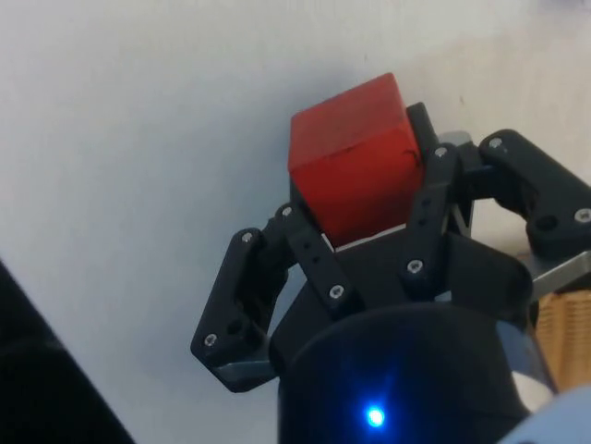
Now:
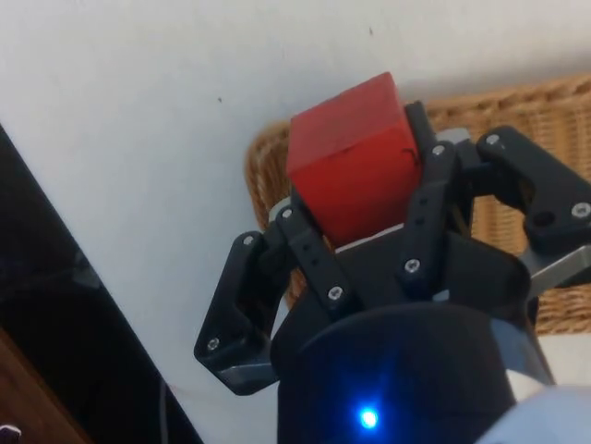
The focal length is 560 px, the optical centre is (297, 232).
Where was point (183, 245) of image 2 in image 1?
[207, 387]
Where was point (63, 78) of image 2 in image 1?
[89, 242]
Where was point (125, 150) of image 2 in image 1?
[151, 304]
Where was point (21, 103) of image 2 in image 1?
[40, 263]
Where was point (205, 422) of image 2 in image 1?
out of view
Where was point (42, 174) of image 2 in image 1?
[58, 326]
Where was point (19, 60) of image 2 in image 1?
[41, 226]
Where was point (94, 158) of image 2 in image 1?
[117, 311]
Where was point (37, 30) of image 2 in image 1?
[63, 200]
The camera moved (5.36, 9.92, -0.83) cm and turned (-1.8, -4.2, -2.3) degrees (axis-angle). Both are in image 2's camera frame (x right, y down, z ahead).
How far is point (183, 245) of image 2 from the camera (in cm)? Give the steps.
Same point in image 1: (207, 387)
Lens distortion: small
Corrected for the turn = (207, 387) rotated by (1.8, 4.2, 2.3) degrees = (244, 364)
Parallax in y = 364 − 245 = 119 px
Pixels from centre = 364 − 232 = 132 px
Depth = (focal length × move down − pixels from centre × move ahead) ÷ parallax = (560 × 9.92 − 132 × (-0.83)) ÷ 119 = (5555.2 − (-109.56)) ÷ 119 = 5664.76 ÷ 119 = 47.6 cm
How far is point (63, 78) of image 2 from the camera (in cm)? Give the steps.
Same point in image 1: (89, 242)
Lens distortion: small
Corrected for the turn = (89, 242) rotated by (1.8, 4.2, 2.3) degrees = (135, 217)
Parallax in y = 217 − 78 = 139 px
Pixels from centre = 217 − 232 = -15 px
Depth = (focal length × move down − pixels from centre × move ahead) ÷ parallax = (560 × 9.92 − (-15) × (-0.83)) ÷ 139 = (5555.2 − 12.45) ÷ 139 = 5542.75 ÷ 139 = 39.9 cm
